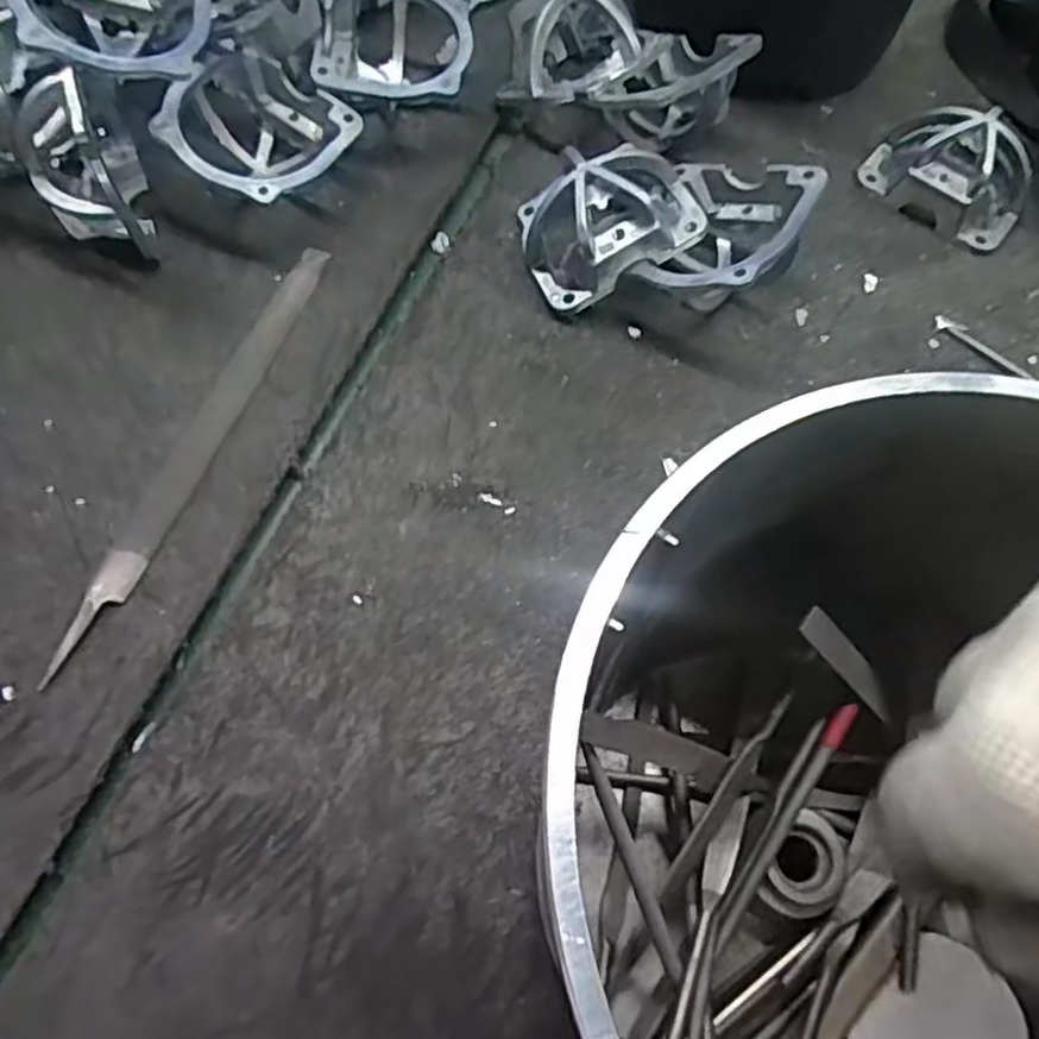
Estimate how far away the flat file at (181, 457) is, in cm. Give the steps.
Edge pixels: (315, 247), (42, 691)
Actual size ≈ 23.8 cm
Size in the image = sqrt((315 - 42)^2 + (691 - 247)^2) = 521 px
Focal length ≈ 800 px
Distance from the camera = focal length * actual size / size in the image = 800 * 23.8 / 521 = 36.5 cm
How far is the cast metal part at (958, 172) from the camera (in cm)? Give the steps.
Edge pixels: (877, 144), (1016, 224)
Actual size ≈ 8.6 cm
Size in the image = sqrt((1016 - 877)^2 + (224 - 144)^2) = 160 px
Distance from the camera = focal length * actual size / size in the image = 800 * 8.6 / 160 = 43.0 cm
